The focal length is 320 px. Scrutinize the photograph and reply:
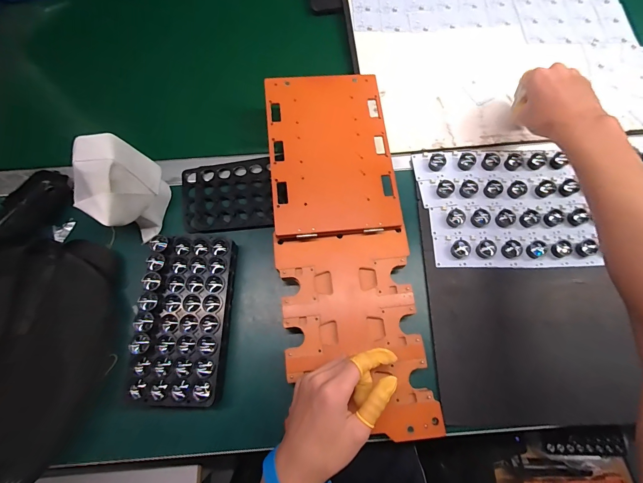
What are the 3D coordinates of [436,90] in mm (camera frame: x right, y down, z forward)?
(185, -241, 517)

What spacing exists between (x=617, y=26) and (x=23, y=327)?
3.208 feet

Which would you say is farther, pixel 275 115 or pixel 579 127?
pixel 275 115

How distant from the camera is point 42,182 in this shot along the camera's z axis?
45.3cm

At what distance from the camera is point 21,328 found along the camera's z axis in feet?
1.191

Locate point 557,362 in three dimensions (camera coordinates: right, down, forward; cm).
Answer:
(29.6, 15.1, 40.6)

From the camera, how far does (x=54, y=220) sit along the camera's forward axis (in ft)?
1.456

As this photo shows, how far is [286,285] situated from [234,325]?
0.083 meters

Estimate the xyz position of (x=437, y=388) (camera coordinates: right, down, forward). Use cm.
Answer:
(13.8, 17.5, 38.3)

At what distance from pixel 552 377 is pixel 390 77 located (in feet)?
1.594

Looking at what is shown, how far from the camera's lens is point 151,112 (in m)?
1.021

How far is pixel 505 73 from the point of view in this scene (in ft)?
1.702

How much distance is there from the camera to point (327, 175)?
0.419 meters

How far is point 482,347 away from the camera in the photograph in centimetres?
41.7

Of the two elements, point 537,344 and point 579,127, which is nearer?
point 579,127

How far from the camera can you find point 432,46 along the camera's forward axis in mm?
542

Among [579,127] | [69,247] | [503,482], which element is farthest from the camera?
[503,482]

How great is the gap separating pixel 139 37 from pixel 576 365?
115.9cm

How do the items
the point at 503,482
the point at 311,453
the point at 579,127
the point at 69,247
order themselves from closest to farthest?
the point at 311,453 < the point at 579,127 < the point at 69,247 < the point at 503,482

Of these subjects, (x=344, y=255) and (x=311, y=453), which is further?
(x=344, y=255)

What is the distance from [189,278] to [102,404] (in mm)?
168

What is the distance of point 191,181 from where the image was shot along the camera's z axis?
47.7 centimetres

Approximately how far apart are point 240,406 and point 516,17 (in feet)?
2.440
